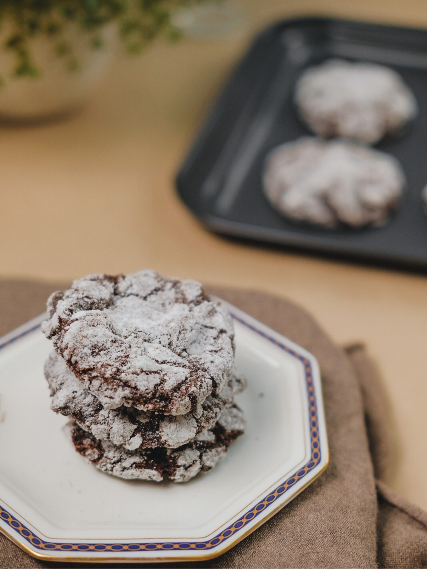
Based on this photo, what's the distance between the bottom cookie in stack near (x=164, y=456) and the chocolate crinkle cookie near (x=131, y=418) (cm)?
2.3 cm
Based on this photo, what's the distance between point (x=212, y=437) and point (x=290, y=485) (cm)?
3.7 cm
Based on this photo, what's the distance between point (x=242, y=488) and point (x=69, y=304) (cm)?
10.1 cm
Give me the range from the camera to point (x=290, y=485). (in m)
0.337 m
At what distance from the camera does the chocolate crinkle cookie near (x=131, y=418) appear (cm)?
33.0 cm
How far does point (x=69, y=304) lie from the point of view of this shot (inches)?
13.0 in
